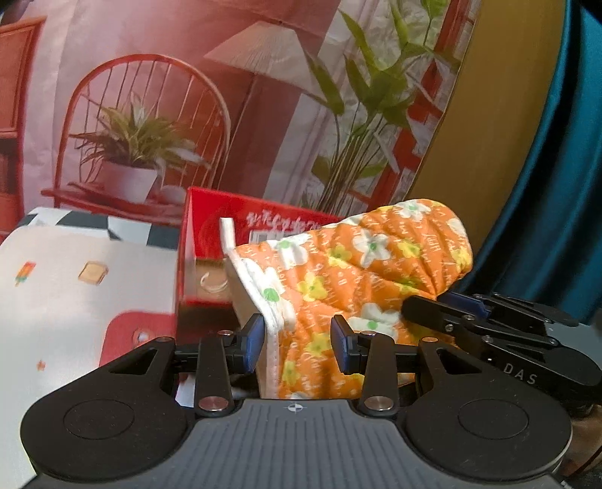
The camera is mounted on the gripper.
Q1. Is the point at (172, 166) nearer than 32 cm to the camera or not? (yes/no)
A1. no

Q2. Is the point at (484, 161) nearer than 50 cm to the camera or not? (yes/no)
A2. no

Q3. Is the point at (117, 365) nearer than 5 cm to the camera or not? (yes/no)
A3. no

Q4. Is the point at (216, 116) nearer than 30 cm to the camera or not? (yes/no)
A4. no

